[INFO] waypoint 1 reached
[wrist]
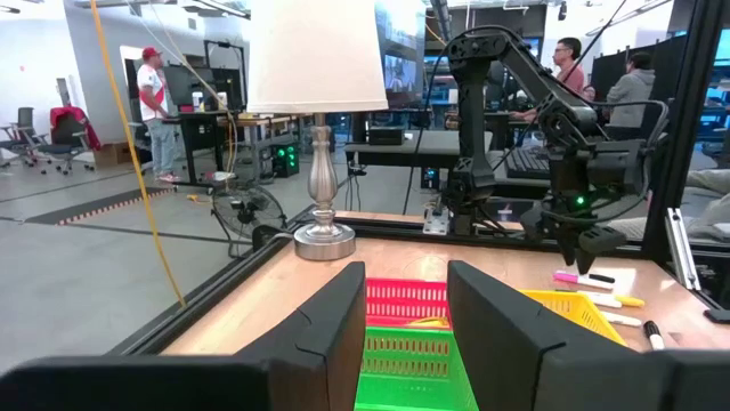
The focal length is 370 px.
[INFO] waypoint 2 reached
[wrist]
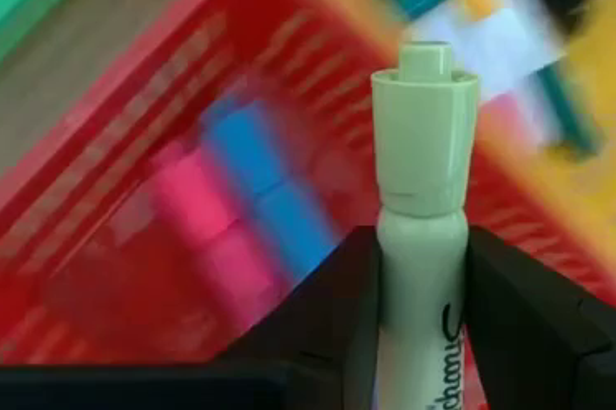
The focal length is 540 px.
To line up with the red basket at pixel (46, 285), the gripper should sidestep left.
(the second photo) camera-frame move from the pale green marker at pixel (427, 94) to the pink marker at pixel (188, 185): 5.8 centimetres left, 1.8 centimetres down and 6.9 centimetres forward
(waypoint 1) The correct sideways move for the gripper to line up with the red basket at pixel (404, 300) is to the right.
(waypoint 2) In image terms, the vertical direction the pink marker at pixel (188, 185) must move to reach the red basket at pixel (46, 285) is down.
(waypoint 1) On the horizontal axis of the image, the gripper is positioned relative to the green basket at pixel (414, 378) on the left.
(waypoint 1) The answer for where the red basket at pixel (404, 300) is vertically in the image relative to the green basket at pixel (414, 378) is up.
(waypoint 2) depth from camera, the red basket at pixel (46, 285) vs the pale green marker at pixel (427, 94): farther
